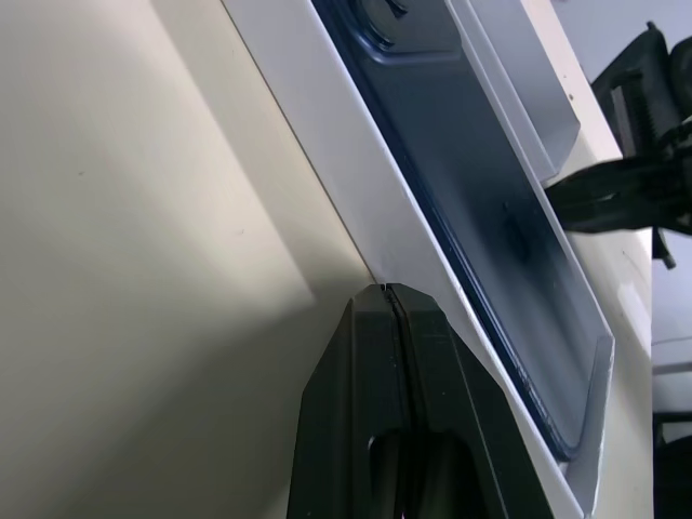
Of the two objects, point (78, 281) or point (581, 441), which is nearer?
point (78, 281)

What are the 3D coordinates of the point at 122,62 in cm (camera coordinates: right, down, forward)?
(-4.7, -4.3, 8.8)

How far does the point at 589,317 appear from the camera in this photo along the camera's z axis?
174mm

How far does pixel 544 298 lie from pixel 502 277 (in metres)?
0.034

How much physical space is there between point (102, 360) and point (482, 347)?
7.6 centimetres

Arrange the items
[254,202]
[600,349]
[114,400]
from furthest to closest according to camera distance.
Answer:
[600,349], [254,202], [114,400]

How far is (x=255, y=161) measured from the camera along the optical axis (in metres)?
0.102

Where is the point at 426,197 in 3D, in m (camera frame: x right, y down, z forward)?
(0.019, -0.016, 0.100)

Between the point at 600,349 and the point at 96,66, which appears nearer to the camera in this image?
the point at 96,66

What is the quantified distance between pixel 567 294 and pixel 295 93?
12.3cm

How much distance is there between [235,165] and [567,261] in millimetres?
141

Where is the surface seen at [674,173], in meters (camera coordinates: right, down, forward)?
(0.142, -0.040, 0.181)

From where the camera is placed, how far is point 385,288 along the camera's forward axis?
90 mm

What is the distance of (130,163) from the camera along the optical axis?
0.082 meters

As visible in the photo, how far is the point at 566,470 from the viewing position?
114mm

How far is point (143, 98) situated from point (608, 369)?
0.175m

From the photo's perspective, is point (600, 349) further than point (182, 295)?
Yes

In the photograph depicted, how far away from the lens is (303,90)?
0.342 feet

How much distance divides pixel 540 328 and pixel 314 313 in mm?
70

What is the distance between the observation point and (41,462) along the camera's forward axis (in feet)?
0.200

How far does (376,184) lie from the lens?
0.099 meters

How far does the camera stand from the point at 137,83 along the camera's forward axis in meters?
0.089

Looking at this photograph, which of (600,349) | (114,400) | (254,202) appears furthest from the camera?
(600,349)
